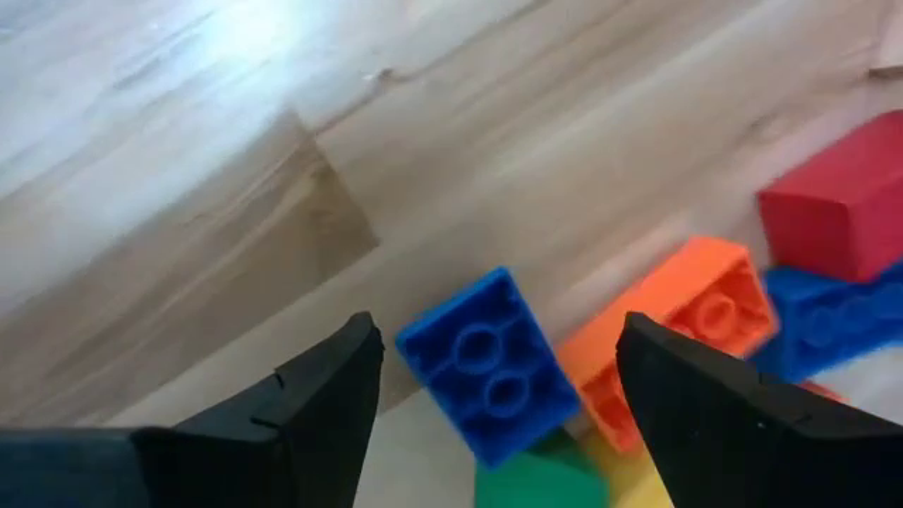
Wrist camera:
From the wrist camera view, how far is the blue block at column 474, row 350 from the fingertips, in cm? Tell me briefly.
0.8 centimetres in a straight line.

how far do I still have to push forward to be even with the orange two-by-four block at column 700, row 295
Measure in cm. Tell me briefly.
Close to 2.4 centimetres.

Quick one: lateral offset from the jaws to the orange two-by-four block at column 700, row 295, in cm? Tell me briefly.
6.1 centimetres to the right, roughly.

